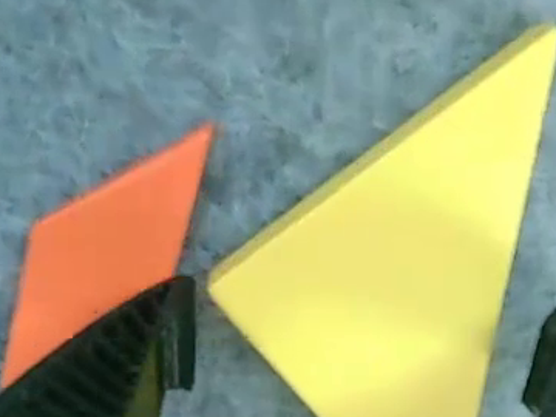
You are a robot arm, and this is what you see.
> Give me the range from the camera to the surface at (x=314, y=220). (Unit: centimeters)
11.4 centimeters
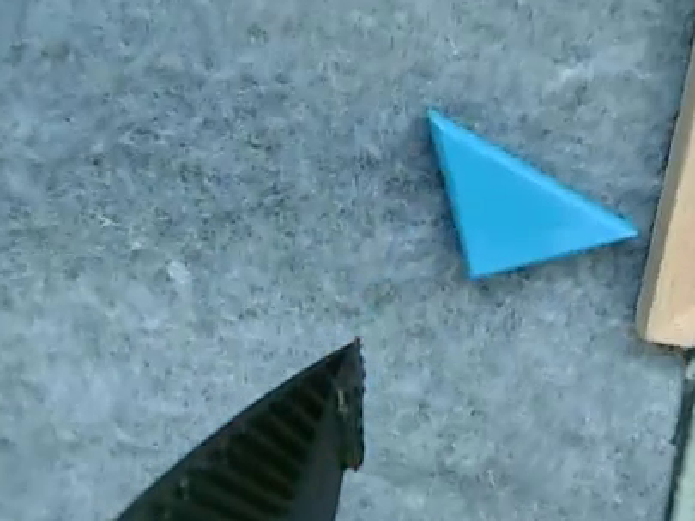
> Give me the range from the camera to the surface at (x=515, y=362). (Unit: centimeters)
16.4 centimeters
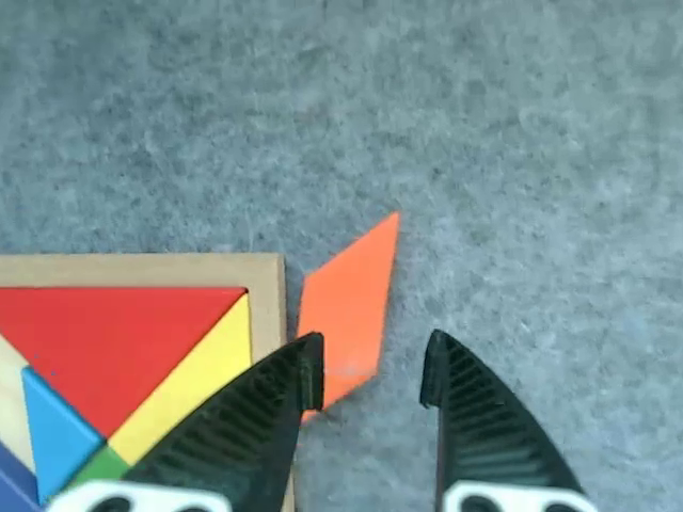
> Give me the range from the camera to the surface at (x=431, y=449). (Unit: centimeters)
15.2 centimeters
